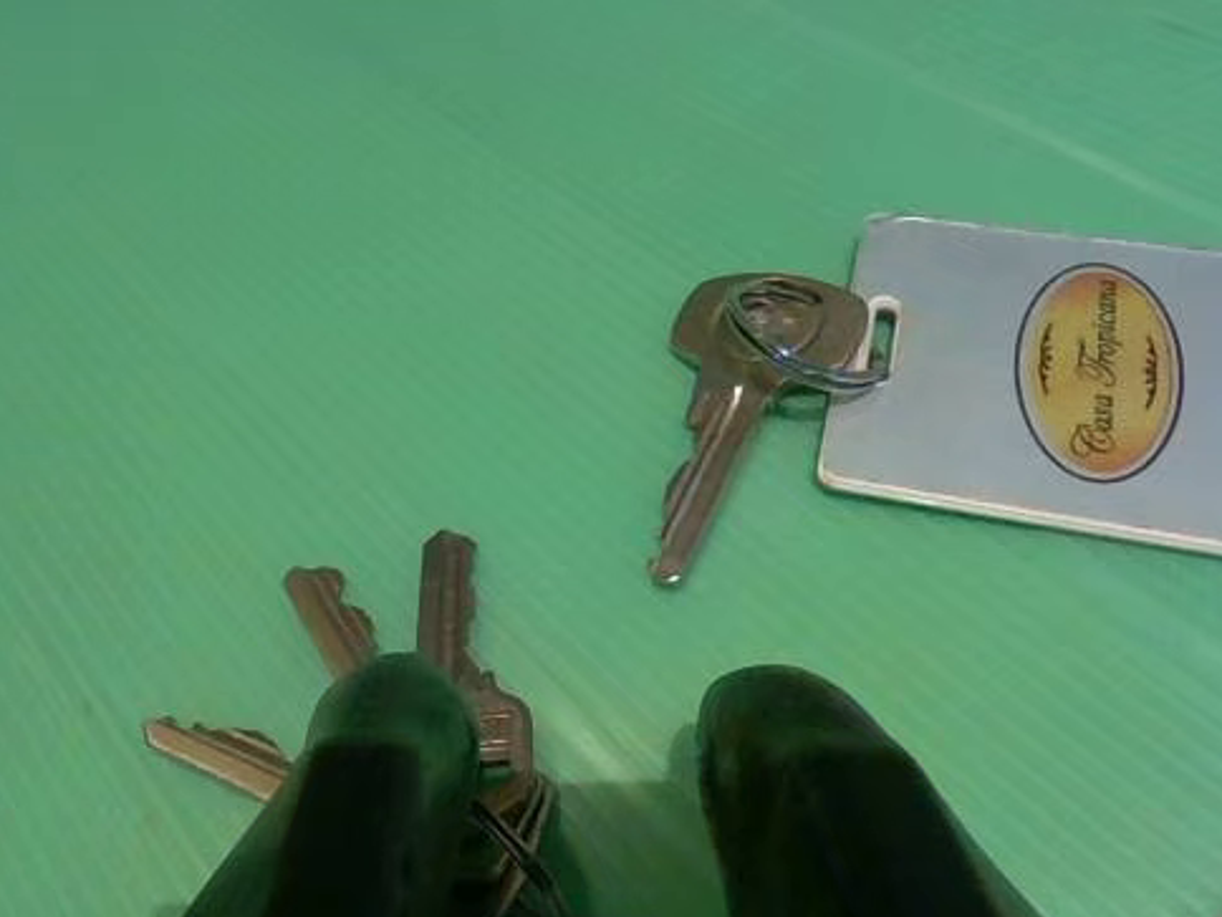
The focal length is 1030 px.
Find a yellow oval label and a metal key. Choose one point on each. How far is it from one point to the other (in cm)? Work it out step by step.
Yellow oval label: at (1097, 352), depth ~ 14.8 cm
Metal key: at (761, 334), depth ~ 15.3 cm
Offset across the image ~ 4.8 cm
Depth offset = 15.3 - 14.8 = 0.5 cm
Distance = sqrt(offset across the image**2 + depth offset**2) = sqrt(4.8**2 + 0.5**2) = 4.8 cm
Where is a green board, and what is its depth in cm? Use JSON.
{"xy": [109, 309], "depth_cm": 18.7}
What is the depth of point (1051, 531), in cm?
13.8
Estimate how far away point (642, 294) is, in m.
0.168
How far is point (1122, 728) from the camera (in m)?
0.123
